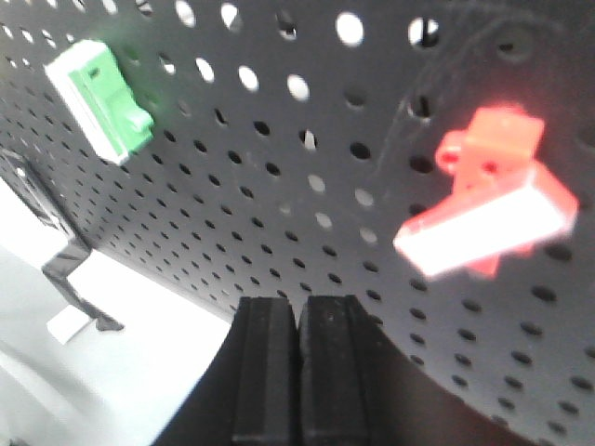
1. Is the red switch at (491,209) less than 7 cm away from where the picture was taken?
Nope.
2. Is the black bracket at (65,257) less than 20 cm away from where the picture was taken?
Nope.
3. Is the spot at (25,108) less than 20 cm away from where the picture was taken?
Nope.
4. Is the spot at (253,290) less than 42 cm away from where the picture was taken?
Yep.
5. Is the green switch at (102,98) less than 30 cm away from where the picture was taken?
Yep.
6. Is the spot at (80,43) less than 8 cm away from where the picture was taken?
Nope.
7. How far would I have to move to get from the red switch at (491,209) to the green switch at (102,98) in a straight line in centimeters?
Straight line: 13 cm.
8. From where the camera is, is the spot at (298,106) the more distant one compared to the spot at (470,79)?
Yep.
